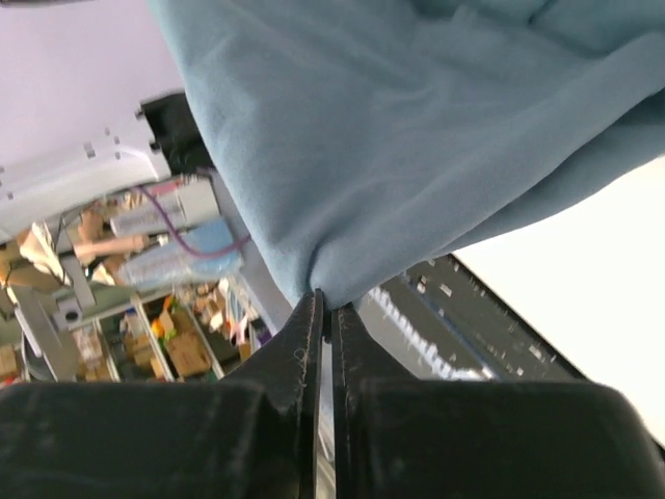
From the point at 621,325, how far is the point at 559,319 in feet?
0.137

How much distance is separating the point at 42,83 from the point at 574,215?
76.6 cm

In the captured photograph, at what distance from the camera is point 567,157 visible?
0.188 meters

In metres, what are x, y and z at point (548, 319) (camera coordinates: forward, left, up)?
(0.312, -0.151, -0.049)

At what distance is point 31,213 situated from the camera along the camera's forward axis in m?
0.458

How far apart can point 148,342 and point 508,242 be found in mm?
3429

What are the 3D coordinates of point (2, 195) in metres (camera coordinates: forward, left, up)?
(0.439, 0.323, 0.052)

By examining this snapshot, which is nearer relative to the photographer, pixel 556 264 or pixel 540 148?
pixel 540 148

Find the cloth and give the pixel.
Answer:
(435, 135)

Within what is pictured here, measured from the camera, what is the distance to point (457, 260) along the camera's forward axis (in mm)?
373

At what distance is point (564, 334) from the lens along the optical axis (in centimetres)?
30.3

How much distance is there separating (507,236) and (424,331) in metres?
0.156

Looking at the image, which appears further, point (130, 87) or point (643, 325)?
point (130, 87)

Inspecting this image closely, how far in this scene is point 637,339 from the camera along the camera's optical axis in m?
0.260

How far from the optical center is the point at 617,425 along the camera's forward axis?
3.2 centimetres

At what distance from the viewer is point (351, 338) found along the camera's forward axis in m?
0.100

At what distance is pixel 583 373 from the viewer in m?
0.301

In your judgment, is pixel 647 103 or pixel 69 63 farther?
pixel 69 63
